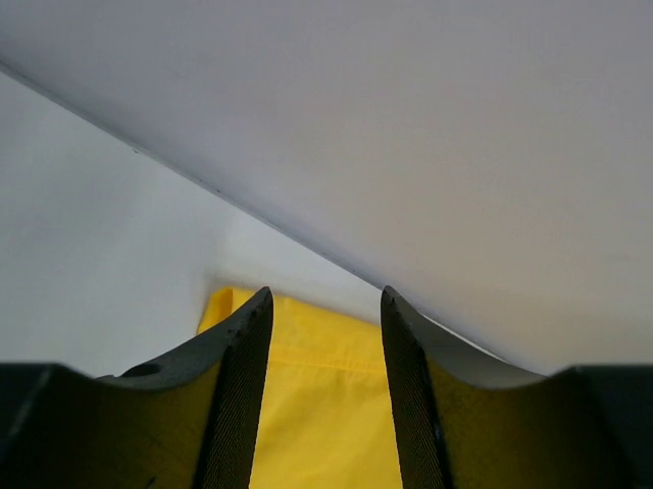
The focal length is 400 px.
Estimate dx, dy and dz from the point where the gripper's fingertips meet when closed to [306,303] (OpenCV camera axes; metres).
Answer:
(-0.014, 0.021, 0.129)

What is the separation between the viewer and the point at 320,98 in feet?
0.532

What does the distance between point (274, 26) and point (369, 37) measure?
33 millimetres

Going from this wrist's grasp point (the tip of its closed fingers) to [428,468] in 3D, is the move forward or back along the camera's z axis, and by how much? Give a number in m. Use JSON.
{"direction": "back", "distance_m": 0.071}

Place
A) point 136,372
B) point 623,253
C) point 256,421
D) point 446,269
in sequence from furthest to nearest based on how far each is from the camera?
point 446,269 → point 623,253 → point 256,421 → point 136,372

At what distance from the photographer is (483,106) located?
15.0cm

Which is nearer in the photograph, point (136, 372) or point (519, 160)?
point (136, 372)

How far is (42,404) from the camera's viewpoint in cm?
3.6

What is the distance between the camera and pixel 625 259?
0.227m

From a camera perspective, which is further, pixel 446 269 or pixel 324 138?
pixel 446 269

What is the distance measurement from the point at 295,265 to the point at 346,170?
95 mm

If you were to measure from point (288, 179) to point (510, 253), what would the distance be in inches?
5.72

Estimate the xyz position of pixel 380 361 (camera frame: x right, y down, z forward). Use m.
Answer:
(0.040, 0.090, 0.315)

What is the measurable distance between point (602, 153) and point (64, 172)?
0.798 ft

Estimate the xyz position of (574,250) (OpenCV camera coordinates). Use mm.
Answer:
(142, 1, 230)

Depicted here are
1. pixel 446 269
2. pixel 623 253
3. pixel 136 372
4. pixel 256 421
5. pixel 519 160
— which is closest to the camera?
pixel 136 372

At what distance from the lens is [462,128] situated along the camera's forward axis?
0.162m

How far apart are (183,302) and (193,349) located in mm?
143

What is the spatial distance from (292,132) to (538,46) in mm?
104

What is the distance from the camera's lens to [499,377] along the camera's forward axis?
65 millimetres

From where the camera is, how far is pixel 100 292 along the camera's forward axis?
7.63 inches

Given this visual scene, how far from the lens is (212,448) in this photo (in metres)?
0.074

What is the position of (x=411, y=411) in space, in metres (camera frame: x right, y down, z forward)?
(0.019, 0.039, 0.094)

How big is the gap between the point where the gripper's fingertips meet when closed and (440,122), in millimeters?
84

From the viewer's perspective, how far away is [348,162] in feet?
0.650

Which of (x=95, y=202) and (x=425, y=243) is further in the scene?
(x=425, y=243)

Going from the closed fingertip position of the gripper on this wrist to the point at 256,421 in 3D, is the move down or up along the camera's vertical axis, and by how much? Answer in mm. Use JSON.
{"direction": "down", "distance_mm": 33}
